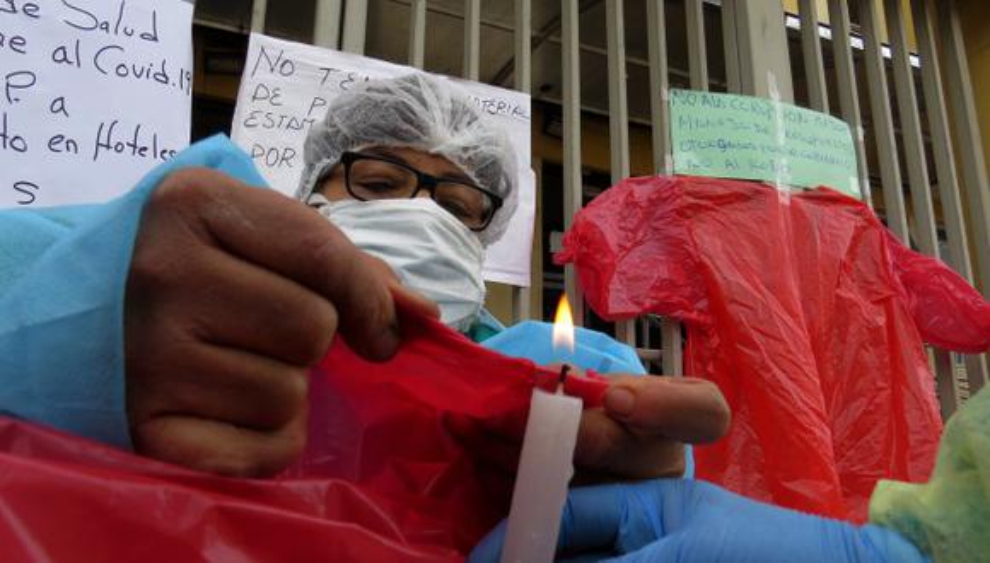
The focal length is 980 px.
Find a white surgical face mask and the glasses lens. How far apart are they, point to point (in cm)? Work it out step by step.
White surgical face mask: at (419, 249), depth ≈ 69.7 cm
Glasses lens: at (379, 179), depth ≈ 76.1 cm
Gap across the image ≈ 6.7 cm
Depth gap = 76.1 − 69.7 = 6.4 cm
Distance = √(gap across the image² + depth gap²) = √(6.7² + 6.4²) = 9.3 cm
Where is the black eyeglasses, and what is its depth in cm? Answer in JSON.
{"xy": [412, 183], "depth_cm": 76.4}
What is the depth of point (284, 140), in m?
0.914
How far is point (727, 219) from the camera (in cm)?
100.1
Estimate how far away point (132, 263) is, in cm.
39.3
